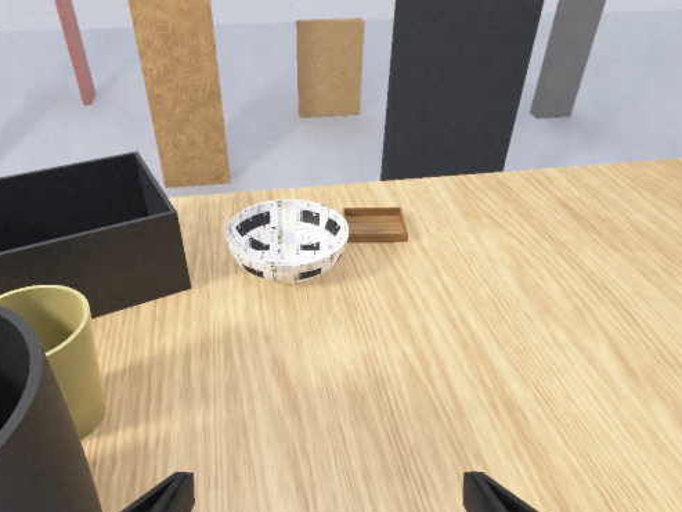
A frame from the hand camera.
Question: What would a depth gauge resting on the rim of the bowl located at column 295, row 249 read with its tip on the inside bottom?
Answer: About 35 millimeters

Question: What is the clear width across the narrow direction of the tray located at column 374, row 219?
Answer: About 50 millimeters

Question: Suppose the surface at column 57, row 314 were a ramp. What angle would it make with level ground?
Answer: About 83 degrees

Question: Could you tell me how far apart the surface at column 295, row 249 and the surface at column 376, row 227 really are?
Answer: About 98 millimeters

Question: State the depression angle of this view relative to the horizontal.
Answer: About 35 degrees

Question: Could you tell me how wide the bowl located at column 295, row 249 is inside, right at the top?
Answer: About 115 millimeters

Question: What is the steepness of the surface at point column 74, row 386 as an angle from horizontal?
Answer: About 83 degrees

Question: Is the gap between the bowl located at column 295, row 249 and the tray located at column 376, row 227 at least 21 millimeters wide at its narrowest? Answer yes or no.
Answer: No

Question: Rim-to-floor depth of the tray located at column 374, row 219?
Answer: About 10 millimeters

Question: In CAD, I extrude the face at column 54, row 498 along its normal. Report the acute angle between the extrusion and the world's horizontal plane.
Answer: About 2 degrees

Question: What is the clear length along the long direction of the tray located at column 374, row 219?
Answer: About 62 millimeters

